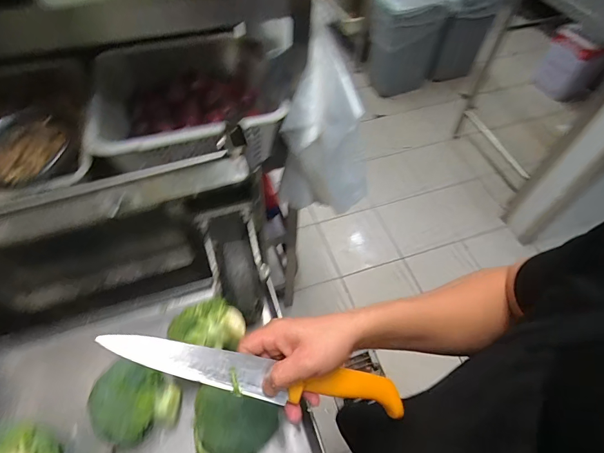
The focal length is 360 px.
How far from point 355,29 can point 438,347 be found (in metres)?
2.298

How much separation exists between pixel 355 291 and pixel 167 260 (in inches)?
43.01

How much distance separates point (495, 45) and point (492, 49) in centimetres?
3.5

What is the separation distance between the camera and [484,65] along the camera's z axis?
7.563ft

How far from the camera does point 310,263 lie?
1.614m

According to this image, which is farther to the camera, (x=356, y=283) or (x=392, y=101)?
(x=392, y=101)

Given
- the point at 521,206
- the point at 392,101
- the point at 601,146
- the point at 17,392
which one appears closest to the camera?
the point at 17,392

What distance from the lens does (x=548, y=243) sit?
67.85 inches

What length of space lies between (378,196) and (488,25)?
4.301 ft

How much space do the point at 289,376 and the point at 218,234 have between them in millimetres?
293

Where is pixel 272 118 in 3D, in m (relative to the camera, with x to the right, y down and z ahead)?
(-0.053, -0.190, 0.627)

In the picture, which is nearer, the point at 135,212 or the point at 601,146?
the point at 135,212

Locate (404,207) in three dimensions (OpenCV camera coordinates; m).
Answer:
(0.532, -0.100, 1.885)

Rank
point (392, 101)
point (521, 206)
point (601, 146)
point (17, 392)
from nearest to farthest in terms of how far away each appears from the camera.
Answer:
point (17, 392)
point (601, 146)
point (521, 206)
point (392, 101)

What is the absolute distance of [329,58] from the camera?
0.616 meters

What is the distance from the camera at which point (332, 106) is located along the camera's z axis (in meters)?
0.649

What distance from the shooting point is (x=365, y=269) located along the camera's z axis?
1664 mm

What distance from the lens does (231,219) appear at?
0.562 metres

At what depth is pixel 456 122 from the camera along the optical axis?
2.176m

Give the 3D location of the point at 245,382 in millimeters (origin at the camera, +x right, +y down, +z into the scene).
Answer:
(-59, 161, 372)

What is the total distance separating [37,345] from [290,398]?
455mm

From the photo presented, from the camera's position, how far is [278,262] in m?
1.453

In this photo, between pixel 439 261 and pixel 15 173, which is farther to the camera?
pixel 439 261
